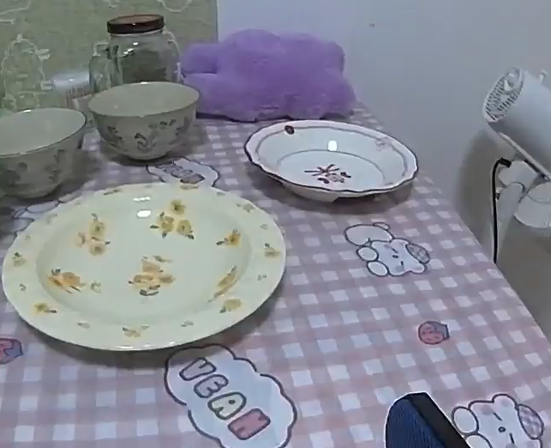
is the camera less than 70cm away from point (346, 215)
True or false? True.
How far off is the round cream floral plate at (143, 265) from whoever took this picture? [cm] 40.3
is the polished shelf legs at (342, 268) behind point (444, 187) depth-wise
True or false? No polished shelf legs in this image.
